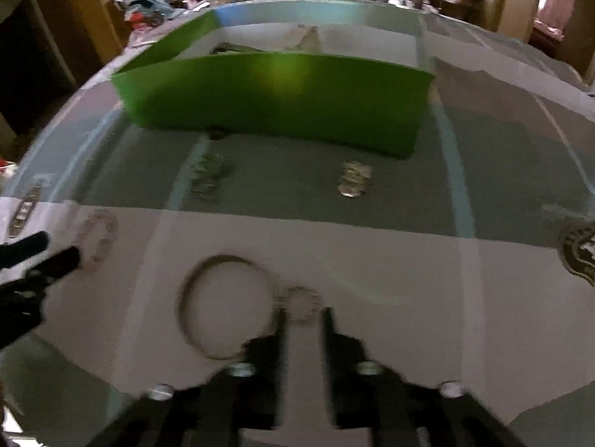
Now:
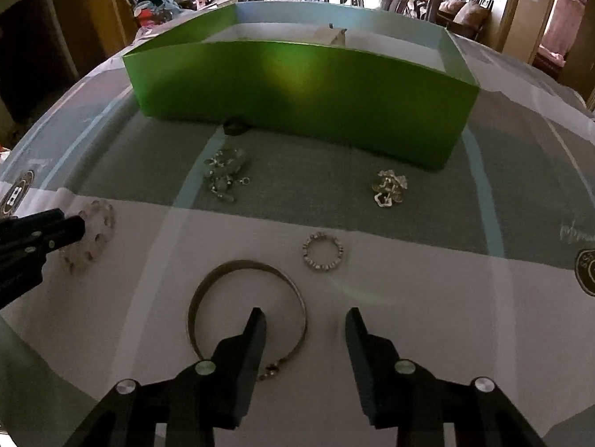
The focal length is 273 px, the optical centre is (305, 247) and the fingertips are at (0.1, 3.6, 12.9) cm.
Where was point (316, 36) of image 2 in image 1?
[286, 38]
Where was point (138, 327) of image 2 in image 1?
[138, 318]
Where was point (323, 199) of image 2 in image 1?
[296, 193]
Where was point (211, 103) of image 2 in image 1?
[195, 113]
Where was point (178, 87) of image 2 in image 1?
[162, 100]
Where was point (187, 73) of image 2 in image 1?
[169, 88]
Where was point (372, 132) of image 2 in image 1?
[339, 127]
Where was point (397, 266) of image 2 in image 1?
[363, 253]
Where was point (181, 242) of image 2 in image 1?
[172, 242]
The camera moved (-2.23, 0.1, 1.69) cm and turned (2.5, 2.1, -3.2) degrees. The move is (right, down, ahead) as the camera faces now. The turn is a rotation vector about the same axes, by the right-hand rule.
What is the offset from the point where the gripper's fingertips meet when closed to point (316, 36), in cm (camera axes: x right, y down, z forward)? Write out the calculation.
Match in image 1: (286, 38)
Lens distortion: too large to triangulate
Estimated depth ≈ 18.6 cm
Right of the camera ≈ 1.0 cm
Down from the camera ≈ -18.4 cm
Offset = (right, down, depth) - fingertips = (1.0, -18.4, 18.6) - (0.1, 3.6, 12.9) = (0.9, -22.0, 5.7) cm
If I closed now, would that point be between the fingertips? no
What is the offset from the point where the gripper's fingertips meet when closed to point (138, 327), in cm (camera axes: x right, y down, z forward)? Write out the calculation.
Match in image 1: (138, 318)
Lens distortion: too large to triangulate
Estimated depth ≈ 12.4 cm
Right of the camera ≈ -9.1 cm
Down from the camera ≈ 4.3 cm
Offset = (right, down, depth) - fingertips = (-9.1, 4.3, 12.4) - (0.1, 3.6, 12.9) = (-9.2, 0.7, -0.5) cm
If I closed now, would that point be between the fingertips? no
